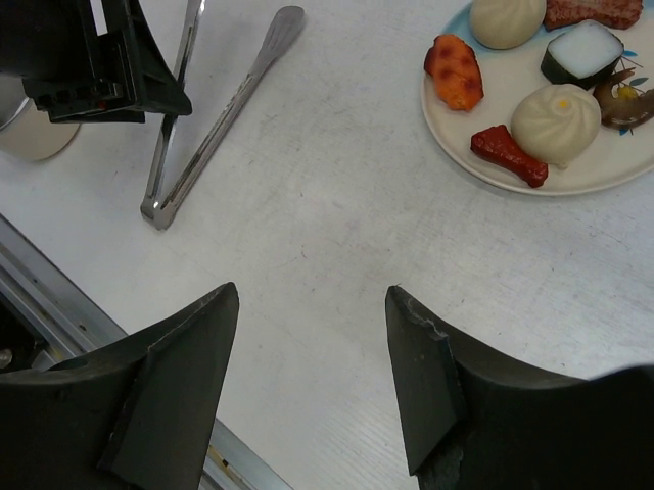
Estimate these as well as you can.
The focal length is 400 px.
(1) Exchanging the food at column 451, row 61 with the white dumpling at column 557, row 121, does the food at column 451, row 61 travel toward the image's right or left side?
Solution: Right.
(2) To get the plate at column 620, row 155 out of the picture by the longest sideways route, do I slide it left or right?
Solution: Left.
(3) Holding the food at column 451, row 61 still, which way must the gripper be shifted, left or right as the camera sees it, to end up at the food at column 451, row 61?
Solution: Right.
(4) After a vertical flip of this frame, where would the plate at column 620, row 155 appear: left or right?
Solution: Right.
